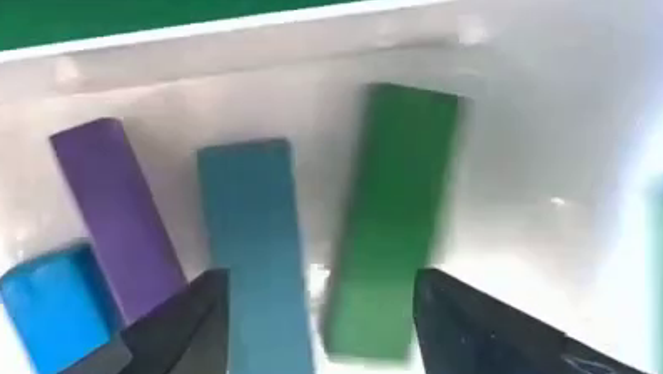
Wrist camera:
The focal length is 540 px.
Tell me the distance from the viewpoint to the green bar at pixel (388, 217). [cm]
About 15.1 cm
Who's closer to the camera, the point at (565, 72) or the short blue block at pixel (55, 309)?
The short blue block at pixel (55, 309)
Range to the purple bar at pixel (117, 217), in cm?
About 12.8 cm
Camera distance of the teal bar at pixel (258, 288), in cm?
About 14.5 cm
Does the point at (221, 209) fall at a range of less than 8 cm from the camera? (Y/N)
N
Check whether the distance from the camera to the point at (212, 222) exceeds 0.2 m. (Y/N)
N
